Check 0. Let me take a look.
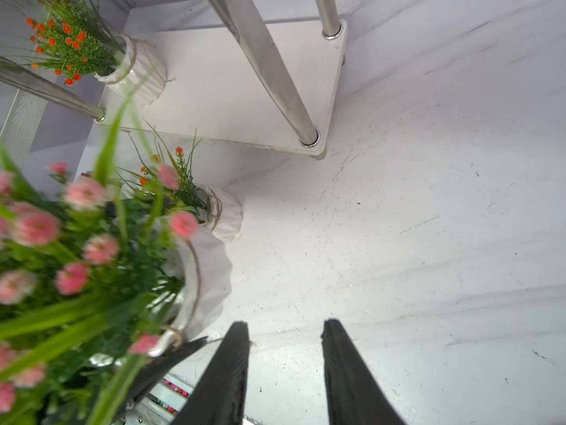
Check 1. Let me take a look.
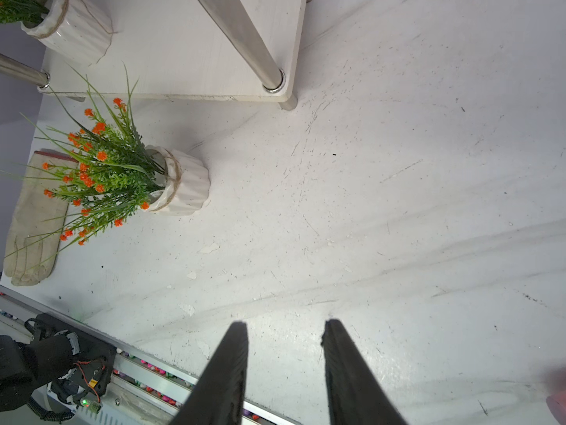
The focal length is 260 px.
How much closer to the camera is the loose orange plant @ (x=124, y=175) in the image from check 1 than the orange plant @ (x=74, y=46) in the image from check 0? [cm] 7.3cm.
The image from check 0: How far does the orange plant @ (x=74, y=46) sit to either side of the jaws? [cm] 28.2cm left.
